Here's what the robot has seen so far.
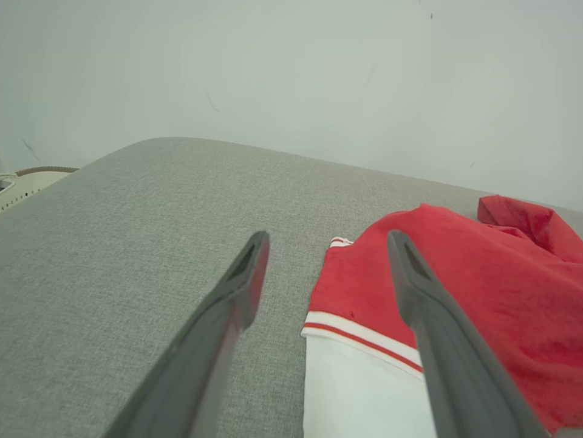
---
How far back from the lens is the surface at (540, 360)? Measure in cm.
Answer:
16.2 centimetres
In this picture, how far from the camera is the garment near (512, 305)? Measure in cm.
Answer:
17.1 centimetres
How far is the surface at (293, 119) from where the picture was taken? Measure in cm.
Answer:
58.7 centimetres
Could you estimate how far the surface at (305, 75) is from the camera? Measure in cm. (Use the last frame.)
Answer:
54.3 centimetres
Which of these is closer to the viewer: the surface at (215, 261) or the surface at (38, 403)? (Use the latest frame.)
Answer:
the surface at (38, 403)
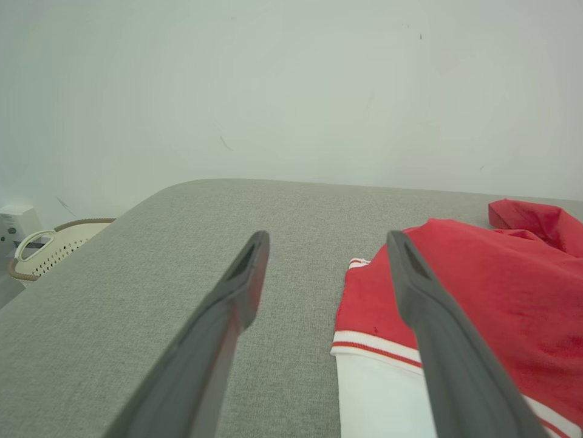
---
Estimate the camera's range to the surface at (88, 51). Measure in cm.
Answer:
60.5 centimetres
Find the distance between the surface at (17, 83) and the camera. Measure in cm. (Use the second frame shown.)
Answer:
65.9 centimetres
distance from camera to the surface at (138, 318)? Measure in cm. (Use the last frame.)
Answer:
24.7 centimetres
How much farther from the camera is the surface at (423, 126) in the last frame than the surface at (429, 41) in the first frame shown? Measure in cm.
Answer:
7.9 centimetres
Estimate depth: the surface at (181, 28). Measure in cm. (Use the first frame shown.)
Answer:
54.0 centimetres
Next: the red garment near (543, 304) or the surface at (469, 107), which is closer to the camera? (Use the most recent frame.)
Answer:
the red garment near (543, 304)
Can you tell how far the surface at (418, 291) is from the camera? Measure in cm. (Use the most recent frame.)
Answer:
7.4 centimetres
